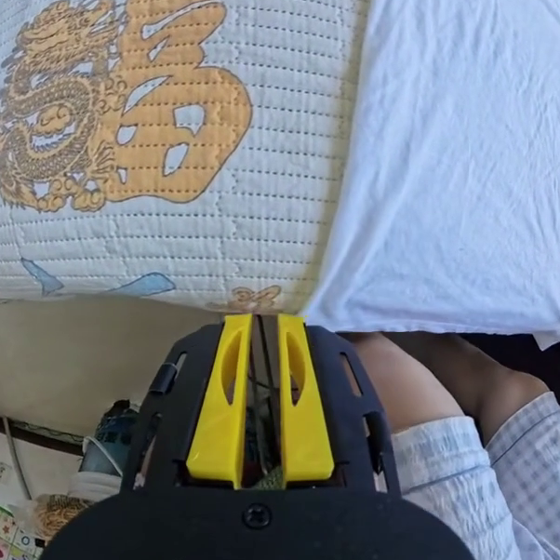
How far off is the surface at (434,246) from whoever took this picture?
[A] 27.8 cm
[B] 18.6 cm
B
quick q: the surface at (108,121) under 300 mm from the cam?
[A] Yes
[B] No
A
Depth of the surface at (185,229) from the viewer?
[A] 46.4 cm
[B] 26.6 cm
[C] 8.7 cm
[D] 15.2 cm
D
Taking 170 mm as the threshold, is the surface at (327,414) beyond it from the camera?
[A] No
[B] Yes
A
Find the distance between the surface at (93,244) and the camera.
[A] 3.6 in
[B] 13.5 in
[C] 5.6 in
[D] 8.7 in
C
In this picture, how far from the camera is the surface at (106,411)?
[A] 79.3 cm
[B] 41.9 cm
A
